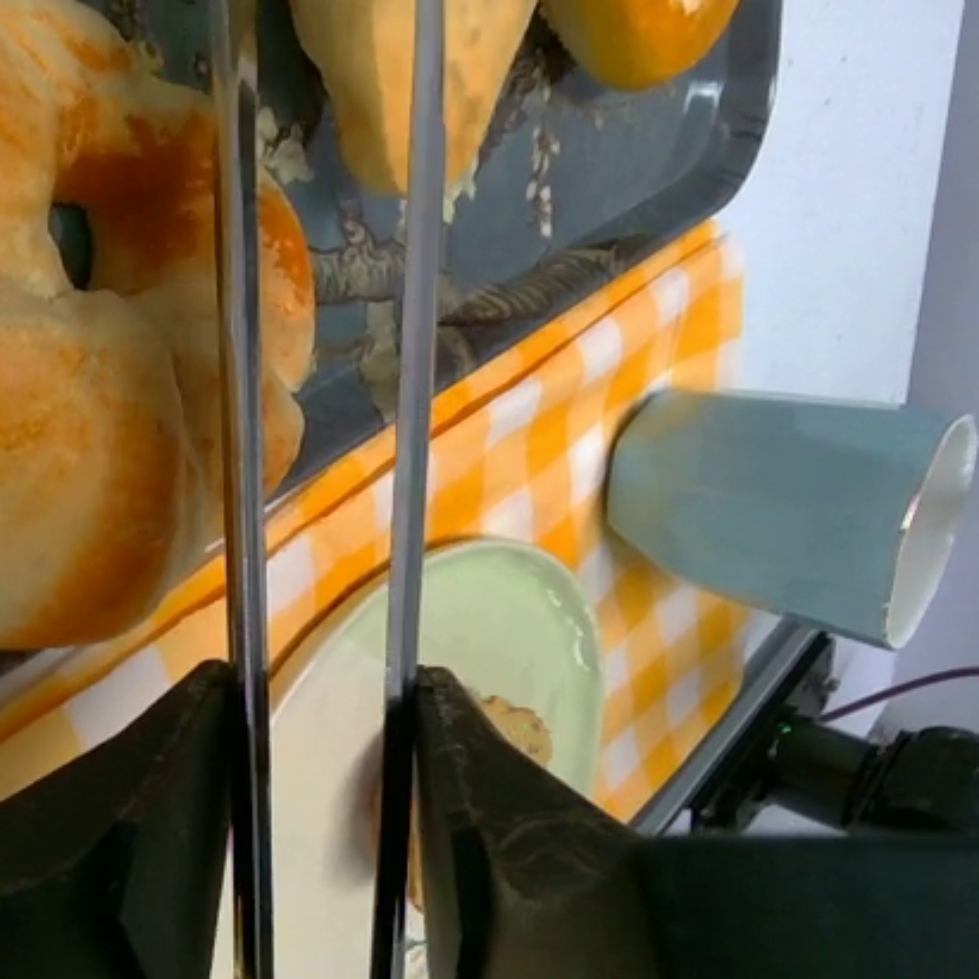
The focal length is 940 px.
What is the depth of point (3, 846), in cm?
7.8
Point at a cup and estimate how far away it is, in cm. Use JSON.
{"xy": [808, 510], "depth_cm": 30.6}
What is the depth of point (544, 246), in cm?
29.6
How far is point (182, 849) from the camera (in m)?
0.111
